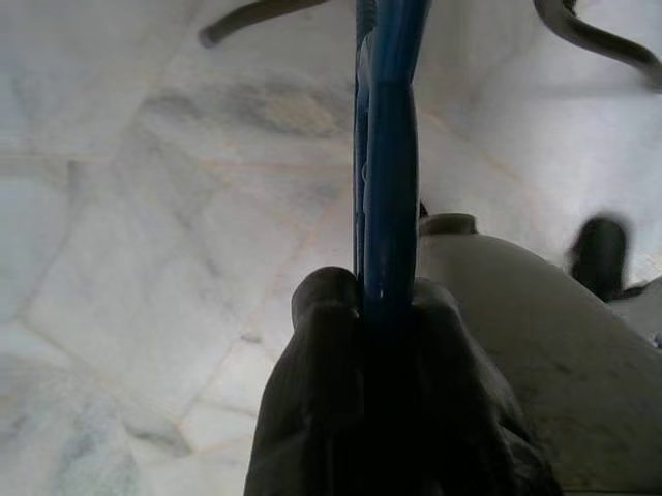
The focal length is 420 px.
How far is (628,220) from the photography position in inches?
22.48

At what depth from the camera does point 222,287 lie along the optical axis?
63.8 cm

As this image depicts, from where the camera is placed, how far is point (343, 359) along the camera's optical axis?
0.07 metres

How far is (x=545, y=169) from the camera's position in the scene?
570mm

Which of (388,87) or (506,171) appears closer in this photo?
(388,87)

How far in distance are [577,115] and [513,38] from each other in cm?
13.2

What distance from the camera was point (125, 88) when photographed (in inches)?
23.77

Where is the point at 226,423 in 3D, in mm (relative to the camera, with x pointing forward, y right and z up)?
(672, -173, -280)

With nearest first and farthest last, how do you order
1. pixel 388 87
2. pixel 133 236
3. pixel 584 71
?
pixel 388 87
pixel 584 71
pixel 133 236

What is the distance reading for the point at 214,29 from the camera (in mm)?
574

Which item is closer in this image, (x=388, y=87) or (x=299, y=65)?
(x=388, y=87)

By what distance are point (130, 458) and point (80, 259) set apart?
1.112 ft

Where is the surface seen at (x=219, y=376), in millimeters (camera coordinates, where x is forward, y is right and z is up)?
(660, -180, -202)

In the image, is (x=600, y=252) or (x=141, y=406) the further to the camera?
(x=141, y=406)

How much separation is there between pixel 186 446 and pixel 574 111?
2.517 ft

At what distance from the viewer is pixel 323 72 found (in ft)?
1.88

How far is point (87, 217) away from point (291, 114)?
1.159 ft

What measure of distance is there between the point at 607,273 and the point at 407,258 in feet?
2.02

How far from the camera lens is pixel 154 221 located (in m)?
0.63

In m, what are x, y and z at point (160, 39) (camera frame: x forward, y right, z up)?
(0.586, -0.243, 0.294)

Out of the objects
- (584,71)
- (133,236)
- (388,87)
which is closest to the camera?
(388,87)

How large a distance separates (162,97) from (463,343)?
0.64m

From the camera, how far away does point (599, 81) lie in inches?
21.45
